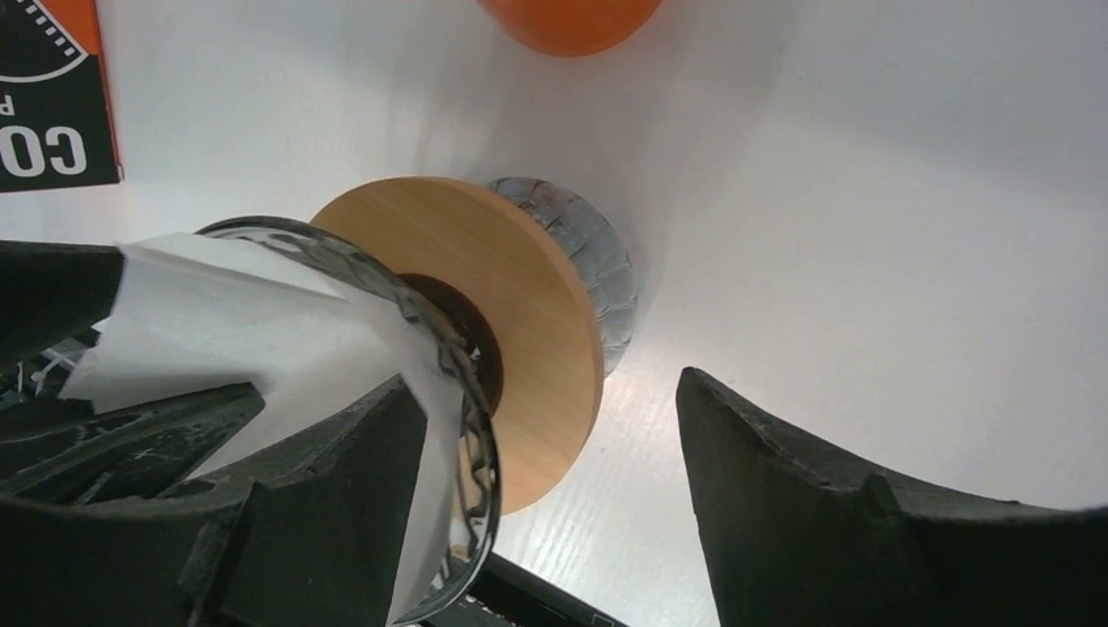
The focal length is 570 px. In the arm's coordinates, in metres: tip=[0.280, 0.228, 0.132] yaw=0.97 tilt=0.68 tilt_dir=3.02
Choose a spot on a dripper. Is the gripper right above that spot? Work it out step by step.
Dripper: pixel (497, 260)
Where the gripper would land: (552, 377)
Gap right in the image ≈ -0.026 m
Gap up in the image ≈ 0.024 m
Image right, in the arm's axes = (cos(yaw), sin(yaw)) = (cos(0.97), sin(0.97)) = (0.565, 0.825)
Image up, in the arm's axes = (-sin(yaw), cos(yaw)) = (-0.825, 0.565)
Move = gap right × image right + gap up × image up = -0.026 × (0.565, 0.825) + 0.024 × (-0.825, 0.565) = (-0.034, -0.008) m
New position = tip + move = (0.280, 0.228) + (-0.034, -0.008) = (0.246, 0.220) m
Distance to move = √((-0.034)² + (-0.008)²) = 0.035 m
Lined up (within 0.02 m)? 0.035 ≥ 0.02, so no
